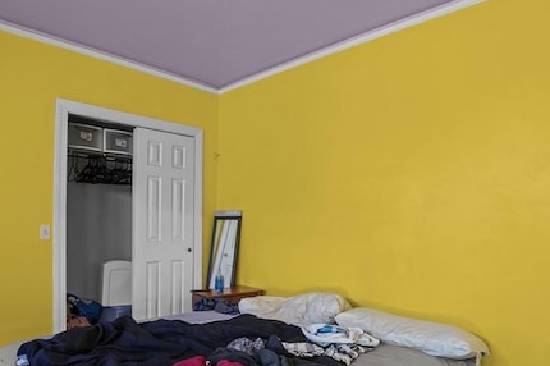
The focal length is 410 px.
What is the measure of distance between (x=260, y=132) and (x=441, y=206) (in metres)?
1.87

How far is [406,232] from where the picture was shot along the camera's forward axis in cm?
285

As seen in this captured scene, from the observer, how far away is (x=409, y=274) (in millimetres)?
2804

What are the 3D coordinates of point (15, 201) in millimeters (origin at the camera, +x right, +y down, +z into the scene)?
(-1908, 140, 2981)

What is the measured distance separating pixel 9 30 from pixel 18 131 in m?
0.72

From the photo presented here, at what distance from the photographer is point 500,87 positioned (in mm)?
2526

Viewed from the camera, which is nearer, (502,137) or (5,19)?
(502,137)

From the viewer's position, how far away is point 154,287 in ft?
12.5

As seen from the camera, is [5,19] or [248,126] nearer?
[5,19]

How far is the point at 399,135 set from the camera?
116 inches

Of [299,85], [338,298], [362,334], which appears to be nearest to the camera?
[362,334]

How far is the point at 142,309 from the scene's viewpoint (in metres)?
3.71

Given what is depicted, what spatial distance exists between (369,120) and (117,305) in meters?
3.26

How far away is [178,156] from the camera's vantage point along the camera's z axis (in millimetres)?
4059

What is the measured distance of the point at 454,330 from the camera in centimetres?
228

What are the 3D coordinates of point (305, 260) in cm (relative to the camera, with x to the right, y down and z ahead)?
(25, 66, 347)

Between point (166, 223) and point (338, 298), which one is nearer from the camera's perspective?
point (338, 298)

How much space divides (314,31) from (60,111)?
6.75 ft

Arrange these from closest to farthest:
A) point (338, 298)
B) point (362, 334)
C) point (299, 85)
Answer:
point (362, 334), point (338, 298), point (299, 85)

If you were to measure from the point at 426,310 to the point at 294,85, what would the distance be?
213 cm

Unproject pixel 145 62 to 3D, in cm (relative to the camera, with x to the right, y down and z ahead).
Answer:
(-116, -106, 371)

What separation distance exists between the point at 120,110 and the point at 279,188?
1549 millimetres

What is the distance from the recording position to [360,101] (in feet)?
10.5
